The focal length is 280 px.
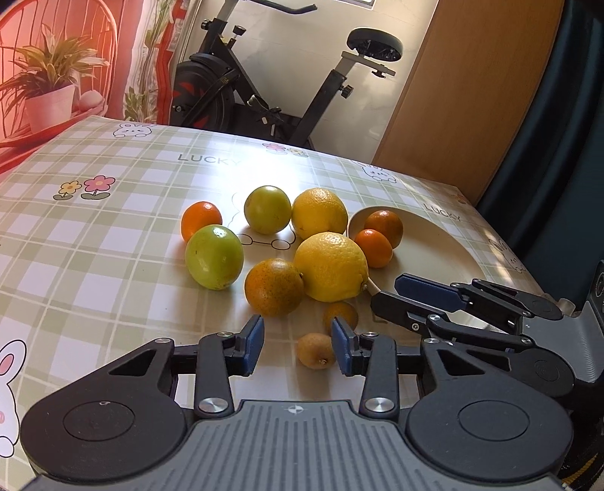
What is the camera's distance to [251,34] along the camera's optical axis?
1069 millimetres

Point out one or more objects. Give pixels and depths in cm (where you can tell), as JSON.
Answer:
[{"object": "plate", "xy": [446, 242], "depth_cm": 33.9}, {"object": "small brown fruit", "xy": [315, 351], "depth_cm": 17.4}, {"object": "small orange", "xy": [341, 315]}]

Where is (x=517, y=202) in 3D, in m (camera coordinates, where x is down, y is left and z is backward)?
(-0.128, -0.541, -0.522)

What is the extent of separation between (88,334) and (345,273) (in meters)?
0.190

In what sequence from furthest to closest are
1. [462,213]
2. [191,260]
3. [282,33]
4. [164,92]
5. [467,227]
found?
[282,33], [164,92], [462,213], [467,227], [191,260]

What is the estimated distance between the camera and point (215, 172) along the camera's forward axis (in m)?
0.347

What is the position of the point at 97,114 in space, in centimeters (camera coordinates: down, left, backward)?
(-35.9, 50.5, -52.2)

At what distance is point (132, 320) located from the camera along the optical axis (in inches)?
6.76

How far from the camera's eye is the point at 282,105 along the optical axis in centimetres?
126.9

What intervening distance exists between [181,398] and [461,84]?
75.5 centimetres

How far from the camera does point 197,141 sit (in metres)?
0.412

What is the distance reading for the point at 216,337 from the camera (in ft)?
0.325

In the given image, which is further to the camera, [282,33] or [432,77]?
[282,33]

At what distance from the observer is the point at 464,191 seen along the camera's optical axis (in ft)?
2.110

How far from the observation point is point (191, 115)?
108.6 cm

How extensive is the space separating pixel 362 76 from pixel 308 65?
0.260 meters

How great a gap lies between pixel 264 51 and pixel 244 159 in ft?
3.678

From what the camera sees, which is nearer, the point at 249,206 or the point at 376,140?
the point at 249,206
